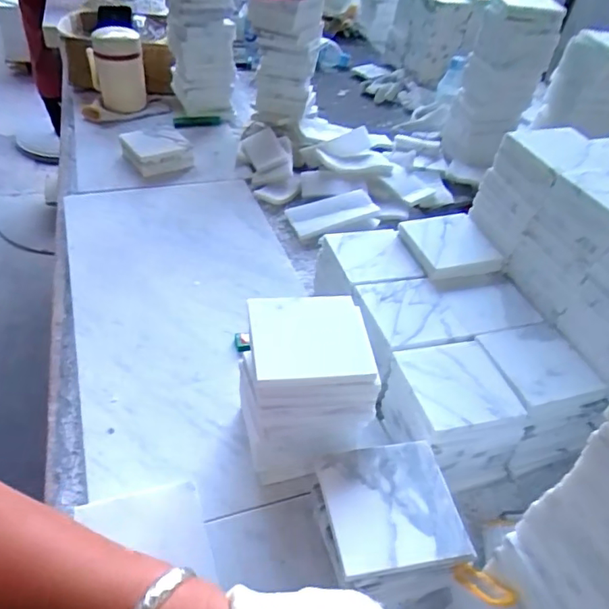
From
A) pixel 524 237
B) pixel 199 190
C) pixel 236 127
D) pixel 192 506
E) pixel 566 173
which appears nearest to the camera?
pixel 192 506

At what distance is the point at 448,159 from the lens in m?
1.04

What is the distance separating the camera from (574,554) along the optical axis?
0.33m

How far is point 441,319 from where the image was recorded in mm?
597

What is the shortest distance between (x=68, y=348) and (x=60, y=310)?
0.09 m

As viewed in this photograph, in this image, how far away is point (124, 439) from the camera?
55.5 cm

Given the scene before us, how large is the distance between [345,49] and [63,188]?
0.76 m

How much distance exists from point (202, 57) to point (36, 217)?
1.34 metres

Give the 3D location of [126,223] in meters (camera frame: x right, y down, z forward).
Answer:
(-0.276, -0.126, 0.834)

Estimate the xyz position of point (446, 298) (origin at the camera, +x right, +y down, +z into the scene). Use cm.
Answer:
(16.6, -0.7, 62.9)

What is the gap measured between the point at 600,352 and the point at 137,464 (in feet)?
1.58

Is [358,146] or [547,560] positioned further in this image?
[358,146]

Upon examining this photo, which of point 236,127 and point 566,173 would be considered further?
point 236,127

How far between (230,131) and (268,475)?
0.78 meters

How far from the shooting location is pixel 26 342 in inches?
65.01

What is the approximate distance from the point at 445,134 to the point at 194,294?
641 mm

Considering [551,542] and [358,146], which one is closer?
[551,542]

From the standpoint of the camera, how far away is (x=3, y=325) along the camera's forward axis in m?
1.70

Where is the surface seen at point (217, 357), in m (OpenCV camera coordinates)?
(-0.105, 0.064, 0.648)

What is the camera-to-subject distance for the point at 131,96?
3.537 feet

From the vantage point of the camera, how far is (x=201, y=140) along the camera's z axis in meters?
1.03

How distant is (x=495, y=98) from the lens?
938mm

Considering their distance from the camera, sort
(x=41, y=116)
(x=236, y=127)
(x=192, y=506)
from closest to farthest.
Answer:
(x=192, y=506) → (x=236, y=127) → (x=41, y=116)
